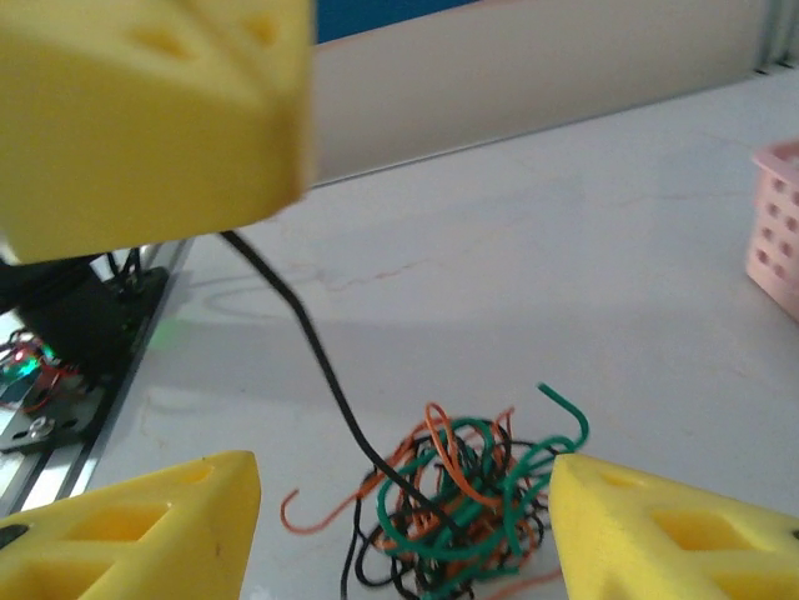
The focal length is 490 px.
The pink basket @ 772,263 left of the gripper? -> no
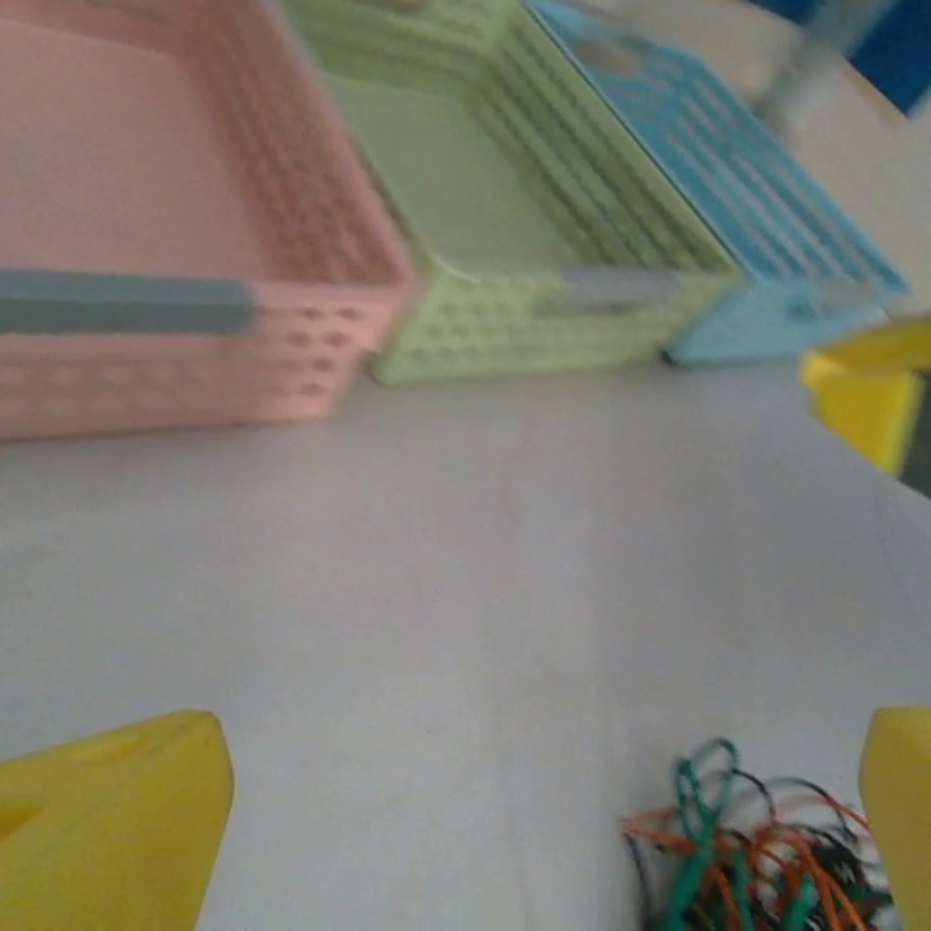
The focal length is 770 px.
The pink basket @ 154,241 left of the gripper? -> yes
